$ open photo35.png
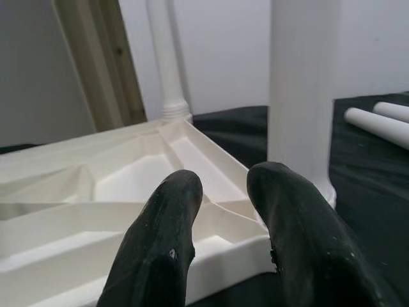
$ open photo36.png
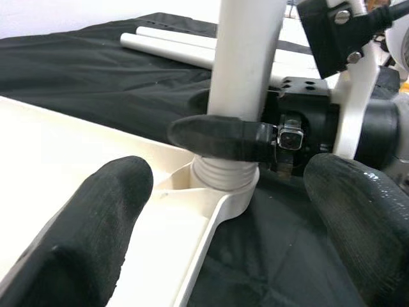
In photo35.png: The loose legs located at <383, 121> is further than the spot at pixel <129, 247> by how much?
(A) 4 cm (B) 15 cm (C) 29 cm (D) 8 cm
(C)
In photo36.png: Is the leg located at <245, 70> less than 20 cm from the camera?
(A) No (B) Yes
(B)
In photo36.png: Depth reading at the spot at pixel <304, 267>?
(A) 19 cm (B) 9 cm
(A)
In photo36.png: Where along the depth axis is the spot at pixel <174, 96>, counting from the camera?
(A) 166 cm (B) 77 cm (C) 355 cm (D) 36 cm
(D)
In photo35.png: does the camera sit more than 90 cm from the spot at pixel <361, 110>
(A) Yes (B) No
(B)
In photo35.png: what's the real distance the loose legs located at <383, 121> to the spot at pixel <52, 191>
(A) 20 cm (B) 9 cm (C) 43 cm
(C)
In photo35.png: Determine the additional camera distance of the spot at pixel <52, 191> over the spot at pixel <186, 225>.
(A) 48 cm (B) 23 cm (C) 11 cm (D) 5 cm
(B)
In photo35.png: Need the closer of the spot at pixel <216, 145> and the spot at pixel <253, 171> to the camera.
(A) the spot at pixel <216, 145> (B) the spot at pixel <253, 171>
(B)
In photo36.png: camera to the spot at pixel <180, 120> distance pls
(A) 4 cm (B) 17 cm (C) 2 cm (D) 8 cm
(B)
